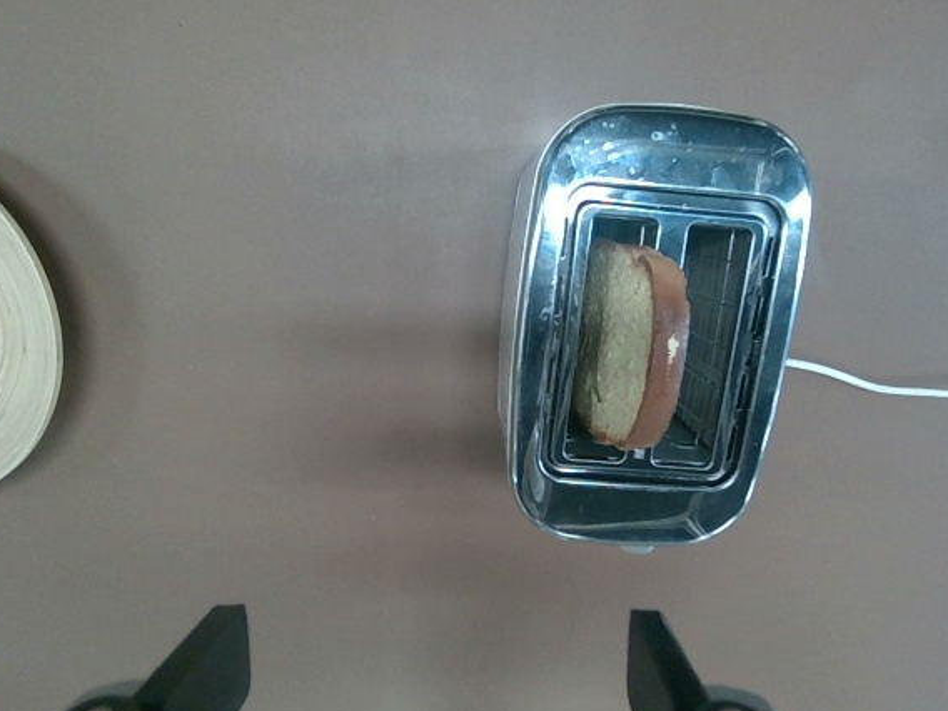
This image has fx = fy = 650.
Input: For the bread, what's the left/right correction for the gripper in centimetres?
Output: right: 8.5
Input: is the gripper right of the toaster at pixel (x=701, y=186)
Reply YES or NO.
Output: NO
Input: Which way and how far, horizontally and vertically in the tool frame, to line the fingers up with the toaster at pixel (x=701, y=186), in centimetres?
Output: right: 12.5, up: 14.5
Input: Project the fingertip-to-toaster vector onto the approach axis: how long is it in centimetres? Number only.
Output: 19.1
